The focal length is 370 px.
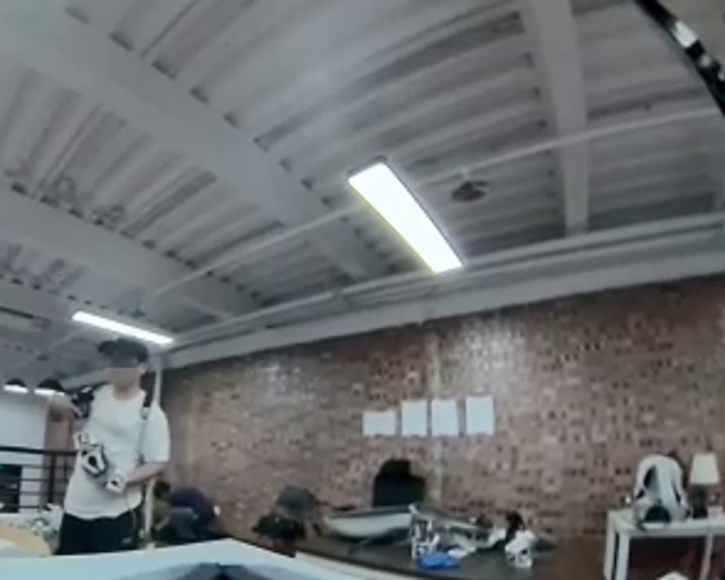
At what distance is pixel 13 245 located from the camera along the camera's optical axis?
247.0 cm

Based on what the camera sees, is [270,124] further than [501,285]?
No

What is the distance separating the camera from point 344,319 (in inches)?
152.39

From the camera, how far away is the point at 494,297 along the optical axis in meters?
3.353

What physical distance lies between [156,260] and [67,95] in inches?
68.44

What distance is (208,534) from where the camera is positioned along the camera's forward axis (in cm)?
320.0

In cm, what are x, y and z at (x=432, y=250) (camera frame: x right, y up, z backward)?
(42.0, 23.7, -241.4)

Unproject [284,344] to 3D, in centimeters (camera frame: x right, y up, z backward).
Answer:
(-83.0, -58.2, -406.7)

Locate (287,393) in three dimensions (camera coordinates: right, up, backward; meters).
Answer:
(-0.754, -1.079, -3.814)

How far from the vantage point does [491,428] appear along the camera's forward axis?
116.06 inches

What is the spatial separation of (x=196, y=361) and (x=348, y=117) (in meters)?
3.721

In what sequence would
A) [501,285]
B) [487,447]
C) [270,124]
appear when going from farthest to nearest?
[501,285]
[487,447]
[270,124]

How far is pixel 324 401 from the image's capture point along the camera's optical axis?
3.615 meters

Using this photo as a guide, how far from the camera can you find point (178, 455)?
407.2 centimetres

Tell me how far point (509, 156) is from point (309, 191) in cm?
128.2

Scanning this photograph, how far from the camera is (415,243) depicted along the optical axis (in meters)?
2.325

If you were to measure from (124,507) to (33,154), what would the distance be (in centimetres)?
225.0

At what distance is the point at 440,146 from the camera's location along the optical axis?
2.465m

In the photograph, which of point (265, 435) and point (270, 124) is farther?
point (265, 435)

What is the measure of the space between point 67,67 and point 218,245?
2.100 metres

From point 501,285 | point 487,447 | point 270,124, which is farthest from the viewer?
point 501,285

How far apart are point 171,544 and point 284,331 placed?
2661 mm
